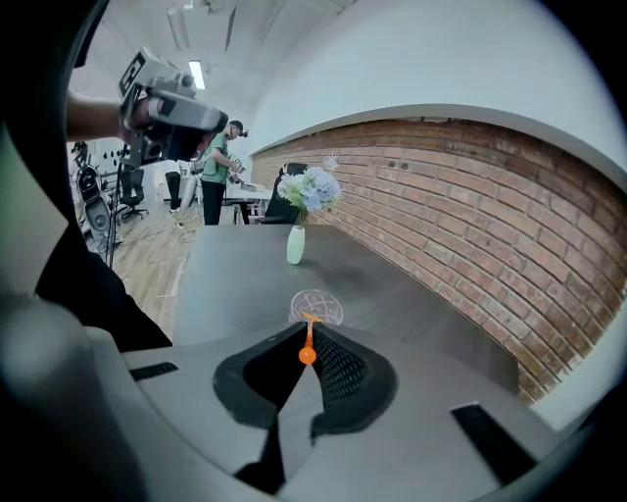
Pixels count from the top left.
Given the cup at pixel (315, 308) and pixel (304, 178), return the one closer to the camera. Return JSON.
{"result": "cup at pixel (315, 308)"}
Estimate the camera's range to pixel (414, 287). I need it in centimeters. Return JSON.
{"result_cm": 50.6}
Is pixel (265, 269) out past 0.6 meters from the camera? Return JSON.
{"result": false}
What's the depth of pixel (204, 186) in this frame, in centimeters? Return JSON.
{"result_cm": 131.9}
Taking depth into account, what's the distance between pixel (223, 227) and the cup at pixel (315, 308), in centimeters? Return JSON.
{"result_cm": 61.6}
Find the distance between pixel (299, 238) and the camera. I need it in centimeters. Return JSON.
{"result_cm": 46.9}
